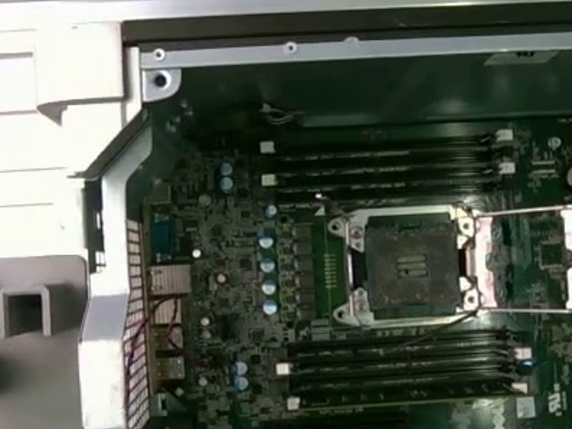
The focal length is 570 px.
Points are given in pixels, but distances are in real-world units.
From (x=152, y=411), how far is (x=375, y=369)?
0.456 feet

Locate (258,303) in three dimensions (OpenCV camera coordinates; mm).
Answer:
(-17, 56, 358)

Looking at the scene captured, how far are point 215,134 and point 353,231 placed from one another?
0.106 m

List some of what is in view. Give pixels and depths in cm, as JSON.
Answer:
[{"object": "empty socket", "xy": [407, 265], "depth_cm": 36.3}]

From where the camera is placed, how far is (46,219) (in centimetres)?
37.7

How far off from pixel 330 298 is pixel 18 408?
21.5 centimetres

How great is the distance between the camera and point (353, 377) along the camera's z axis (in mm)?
355

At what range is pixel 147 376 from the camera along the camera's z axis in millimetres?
315

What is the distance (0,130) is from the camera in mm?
380

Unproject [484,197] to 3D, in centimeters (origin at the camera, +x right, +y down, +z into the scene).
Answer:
(12.8, -1.0, 37.1)

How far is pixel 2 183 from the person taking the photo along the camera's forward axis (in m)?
0.378

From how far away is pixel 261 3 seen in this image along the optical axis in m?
0.396

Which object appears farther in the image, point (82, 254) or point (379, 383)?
point (379, 383)

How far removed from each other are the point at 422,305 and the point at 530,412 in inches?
3.87

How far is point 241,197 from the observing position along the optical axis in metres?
0.363

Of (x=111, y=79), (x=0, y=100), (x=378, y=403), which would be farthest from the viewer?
(x=0, y=100)

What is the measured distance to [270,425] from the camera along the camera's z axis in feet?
1.144

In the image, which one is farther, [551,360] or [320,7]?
[320,7]
